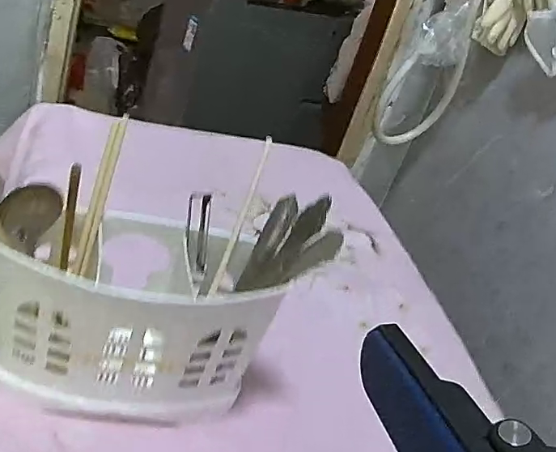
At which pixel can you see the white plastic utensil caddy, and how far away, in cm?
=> x=131, y=338, 27.3 cm
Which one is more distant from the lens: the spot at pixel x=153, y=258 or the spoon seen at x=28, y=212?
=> spot at pixel x=153, y=258
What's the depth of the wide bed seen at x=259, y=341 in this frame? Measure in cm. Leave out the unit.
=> No wide bed in view.
